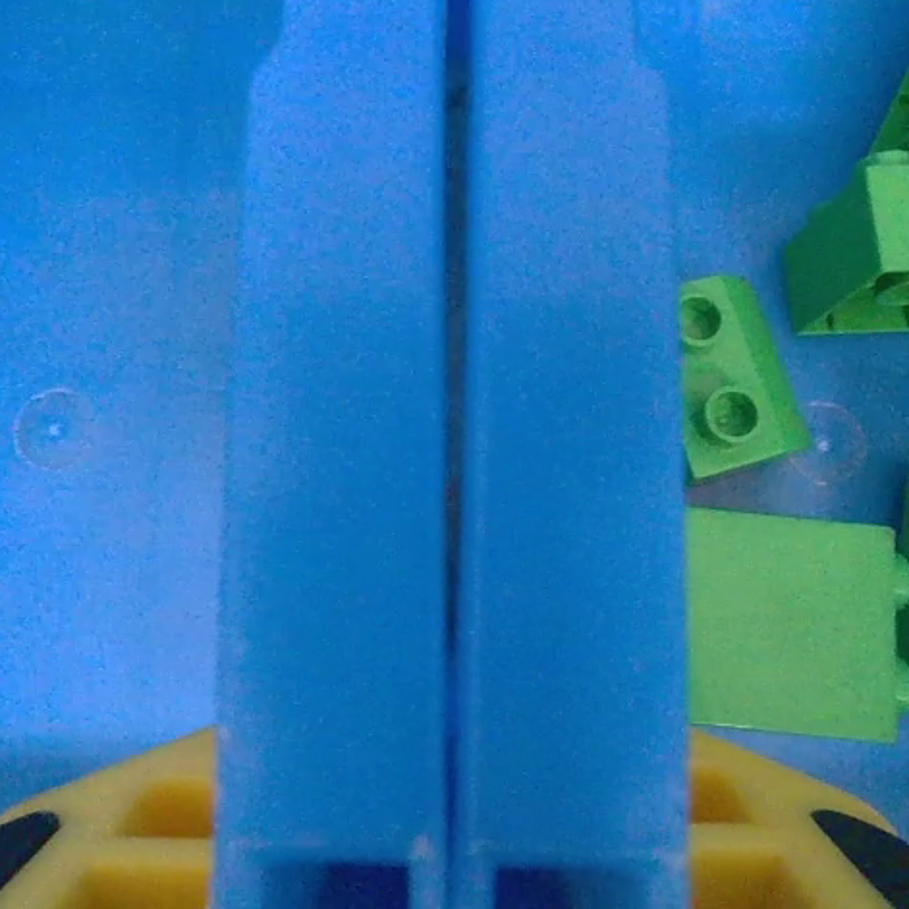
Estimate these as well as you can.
Is the green legos near (780, 620) left or right of the gripper, and by how much? No need to be exact. Answer: Measured left/right from the fingertips, the green legos near (780, 620) sits 50mm to the right.
For the green legos near (780, 620), give the up-or-down offset from the gripper's boresight in the wrist image. No need to be exact. Answer: Aligning the fingers with the green legos near (780, 620), as seen in the wrist camera, takes a vertical move of 4mm up.
Distance the end effector must still advance to draw even with the green legos near (780, 620)? No need to be exact. Answer: The forward offset of the green legos near (780, 620) from the gripper's fingertips along the gripper's pointing direction is 16mm.
